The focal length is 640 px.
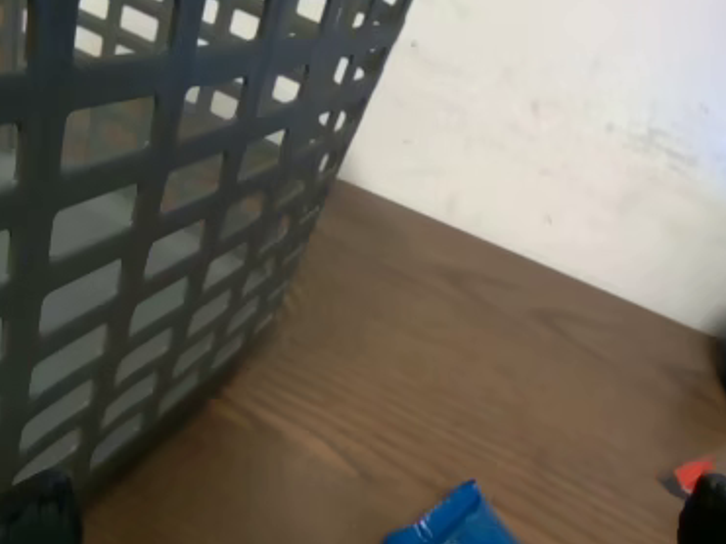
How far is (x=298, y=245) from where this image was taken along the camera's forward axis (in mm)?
304

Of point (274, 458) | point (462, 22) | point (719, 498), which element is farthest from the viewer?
point (462, 22)

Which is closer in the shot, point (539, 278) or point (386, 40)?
point (386, 40)

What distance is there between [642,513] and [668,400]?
0.139 metres

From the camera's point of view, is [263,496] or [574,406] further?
[574,406]

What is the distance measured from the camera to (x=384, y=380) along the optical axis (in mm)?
393

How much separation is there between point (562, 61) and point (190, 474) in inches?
17.30

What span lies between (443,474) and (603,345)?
0.775 feet

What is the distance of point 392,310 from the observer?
0.463 meters

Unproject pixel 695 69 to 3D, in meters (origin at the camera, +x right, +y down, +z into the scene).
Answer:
(0.268, -0.163, 0.506)

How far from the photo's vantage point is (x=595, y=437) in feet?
1.344

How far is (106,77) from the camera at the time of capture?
12.6 centimetres

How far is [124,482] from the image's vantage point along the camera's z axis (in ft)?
0.912

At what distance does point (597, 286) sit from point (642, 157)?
13.0 cm

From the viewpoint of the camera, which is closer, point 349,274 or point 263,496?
point 263,496

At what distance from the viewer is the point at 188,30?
0.462 ft

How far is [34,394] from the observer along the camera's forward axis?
0.168 m

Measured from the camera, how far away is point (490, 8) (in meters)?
0.534

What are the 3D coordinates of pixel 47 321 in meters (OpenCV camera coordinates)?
(-0.081, 0.013, 0.164)

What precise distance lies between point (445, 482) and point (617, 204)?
0.346m

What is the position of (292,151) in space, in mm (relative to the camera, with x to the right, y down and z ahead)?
(-25, -43, 232)

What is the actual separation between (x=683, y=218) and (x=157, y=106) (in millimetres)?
530

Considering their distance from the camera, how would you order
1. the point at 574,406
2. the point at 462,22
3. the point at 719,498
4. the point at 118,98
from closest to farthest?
the point at 719,498
the point at 118,98
the point at 574,406
the point at 462,22
